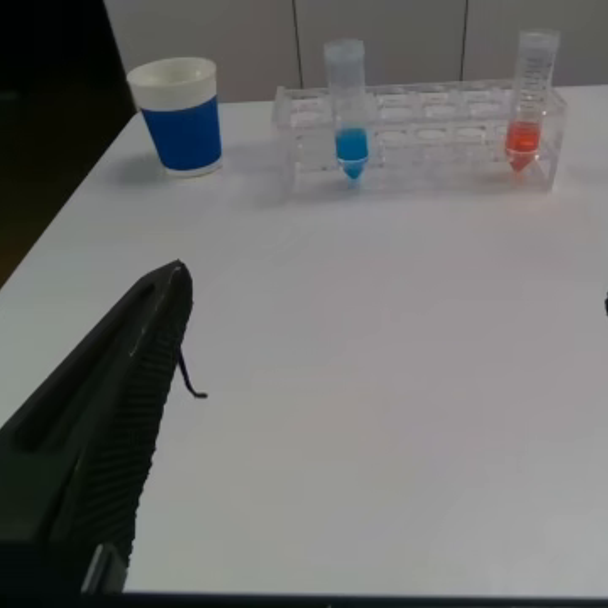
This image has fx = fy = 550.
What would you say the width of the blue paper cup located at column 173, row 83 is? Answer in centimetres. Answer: 6.3 cm.
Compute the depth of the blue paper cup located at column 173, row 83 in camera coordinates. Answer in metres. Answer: 0.455 m.
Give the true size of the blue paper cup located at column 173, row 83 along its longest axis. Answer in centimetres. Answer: 10.5 cm.
